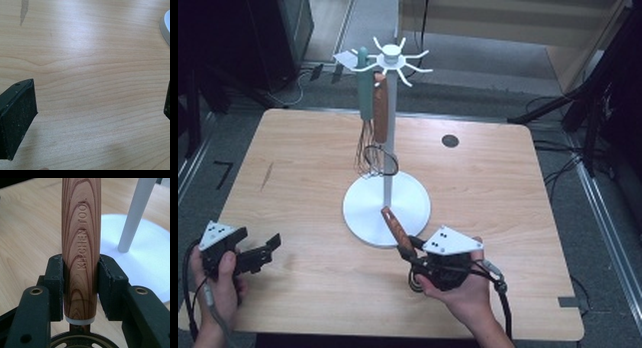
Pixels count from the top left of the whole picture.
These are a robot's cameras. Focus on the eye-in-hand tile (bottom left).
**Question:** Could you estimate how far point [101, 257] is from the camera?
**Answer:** Point [101, 257] sits about 0.100 metres away.

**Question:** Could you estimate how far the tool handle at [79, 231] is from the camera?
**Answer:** The tool handle at [79, 231] sits about 0.087 metres away.

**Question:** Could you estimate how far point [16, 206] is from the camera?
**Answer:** Point [16, 206] sits about 0.360 metres away.

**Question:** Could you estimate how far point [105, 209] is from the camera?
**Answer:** Point [105, 209] sits about 0.367 metres away.

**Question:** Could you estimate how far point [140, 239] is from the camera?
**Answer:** Point [140, 239] sits about 0.288 metres away.

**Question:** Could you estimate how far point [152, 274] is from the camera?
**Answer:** Point [152, 274] sits about 0.239 metres away.

